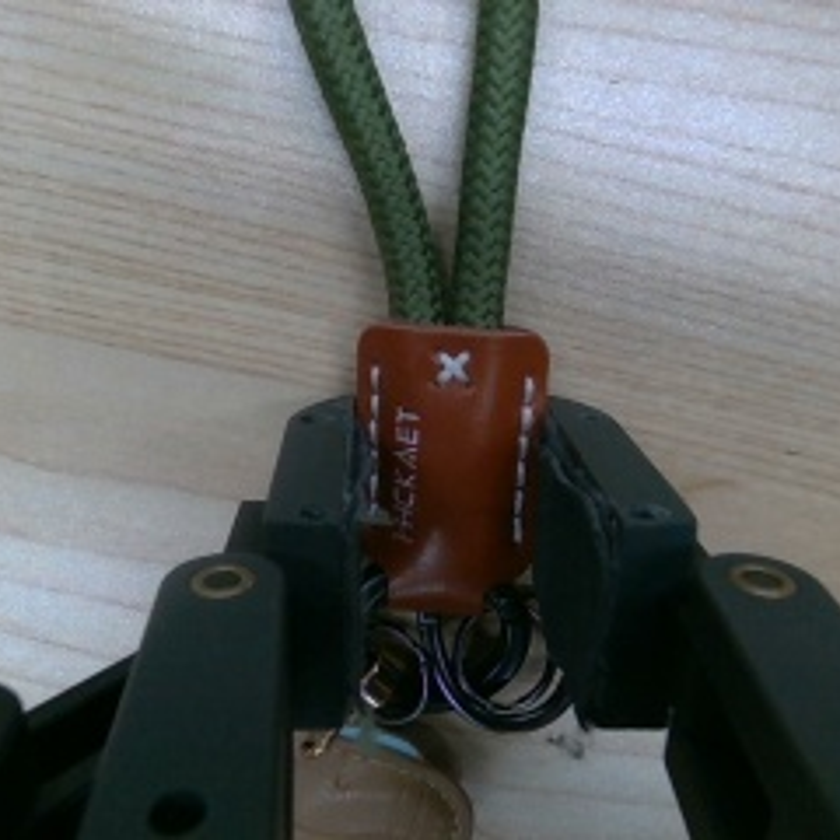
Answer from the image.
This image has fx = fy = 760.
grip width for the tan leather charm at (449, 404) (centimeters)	1.8
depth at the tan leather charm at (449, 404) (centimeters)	8.2
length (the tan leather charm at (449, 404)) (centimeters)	3.2
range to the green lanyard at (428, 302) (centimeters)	8.4
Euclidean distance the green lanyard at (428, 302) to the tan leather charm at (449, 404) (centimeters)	1.2
